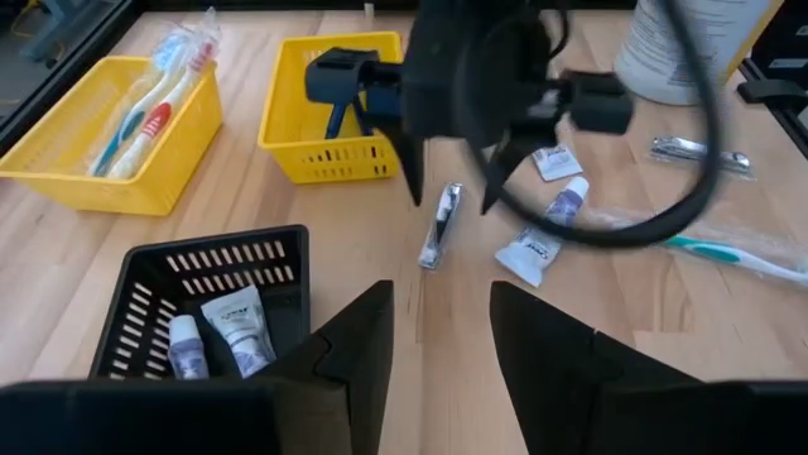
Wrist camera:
Prompt: To centre the black basket near 178,273 in a zoomed-in view, which direction should the image itself be dragged, left or right?
Response: right

Prompt: Would you be wrong to say the black basket near 178,273 is in neither the centre nor the right of the picture?
Response: no

